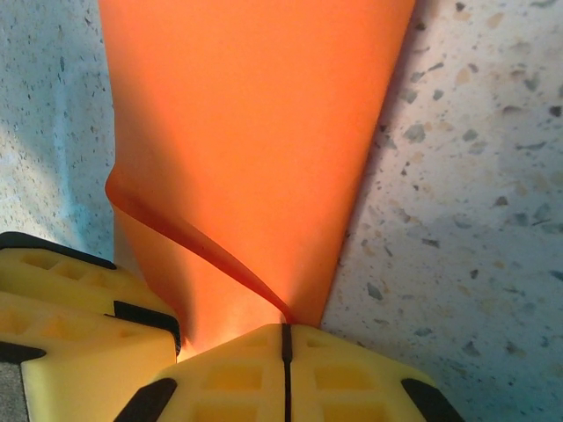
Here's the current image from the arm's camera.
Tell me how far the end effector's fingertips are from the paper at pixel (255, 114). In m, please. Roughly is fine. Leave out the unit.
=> 0.06
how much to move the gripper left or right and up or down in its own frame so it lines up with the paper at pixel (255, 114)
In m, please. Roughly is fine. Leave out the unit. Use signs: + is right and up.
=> -0.01, 0.06
